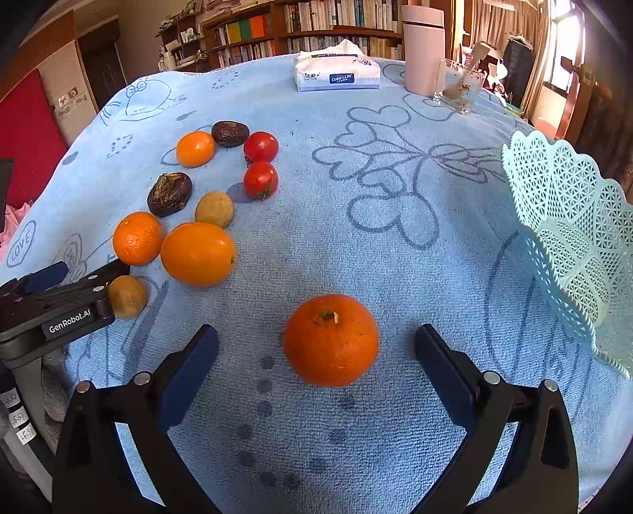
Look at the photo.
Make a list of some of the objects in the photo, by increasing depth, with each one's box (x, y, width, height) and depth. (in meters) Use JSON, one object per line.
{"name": "yellow-orange oval fruit", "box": [282, 294, 97, 93], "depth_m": 0.080}
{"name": "yellow-orange oval fruit", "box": [160, 222, 77, 65], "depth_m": 0.110}
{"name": "red cherry tomato", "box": [243, 161, 36, 39], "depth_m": 0.153}
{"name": "dark brown dried date", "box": [147, 172, 45, 45], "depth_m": 0.158}
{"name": "red cherry tomato", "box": [243, 131, 36, 32], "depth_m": 0.177}
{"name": "yellow-orange oval fruit", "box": [176, 130, 40, 38], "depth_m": 0.188}
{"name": "dark brown dried date", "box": [211, 121, 39, 26], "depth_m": 0.199}
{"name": "clear glass cup", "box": [434, 58, 52, 55], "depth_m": 0.232}
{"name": "tissue pack", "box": [295, 39, 86, 53], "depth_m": 0.266}

